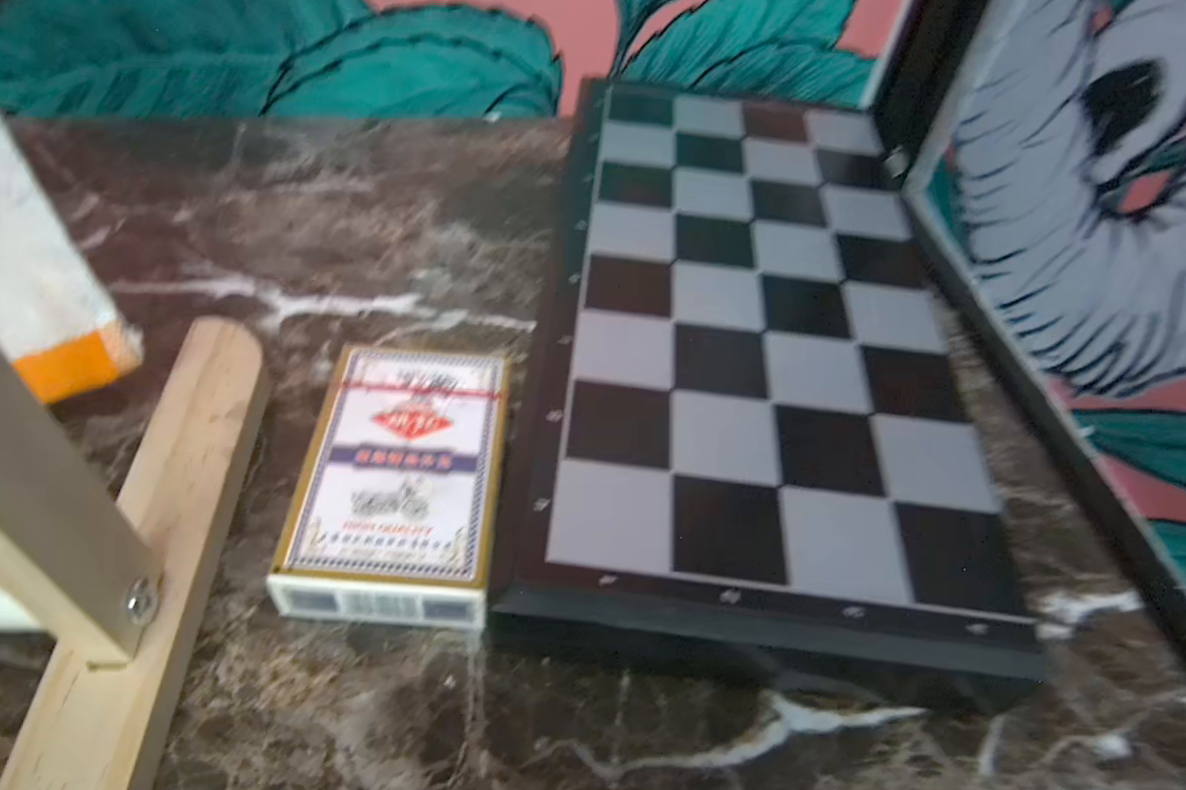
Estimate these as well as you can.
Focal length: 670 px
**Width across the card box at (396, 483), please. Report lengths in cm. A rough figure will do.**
Maybe 6 centimetres.

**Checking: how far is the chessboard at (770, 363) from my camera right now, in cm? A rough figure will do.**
The camera is 22 centimetres from the chessboard at (770, 363).

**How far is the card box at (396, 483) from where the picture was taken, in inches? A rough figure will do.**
Estimated at 8 inches.

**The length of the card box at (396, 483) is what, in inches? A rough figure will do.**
About 3 inches.

